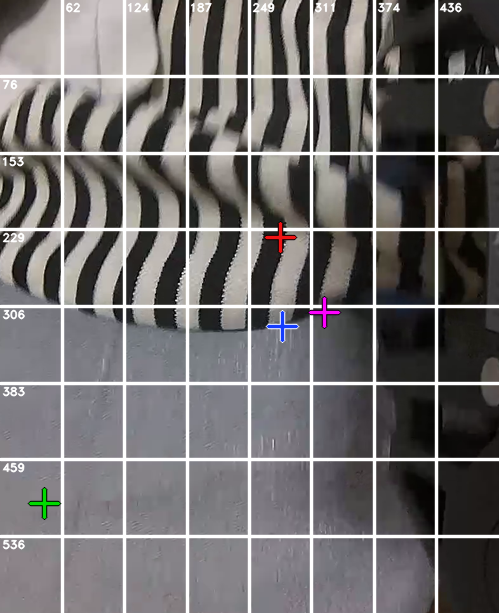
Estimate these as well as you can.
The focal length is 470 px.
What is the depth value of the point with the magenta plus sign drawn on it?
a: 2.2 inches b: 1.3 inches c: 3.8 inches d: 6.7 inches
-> d
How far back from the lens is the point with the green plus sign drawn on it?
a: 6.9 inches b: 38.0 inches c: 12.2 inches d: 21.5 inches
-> a
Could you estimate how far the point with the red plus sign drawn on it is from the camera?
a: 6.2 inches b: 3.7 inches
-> a
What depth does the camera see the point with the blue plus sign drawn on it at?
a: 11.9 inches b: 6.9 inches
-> b
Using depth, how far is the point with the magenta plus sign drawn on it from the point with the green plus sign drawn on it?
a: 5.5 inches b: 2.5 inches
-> a
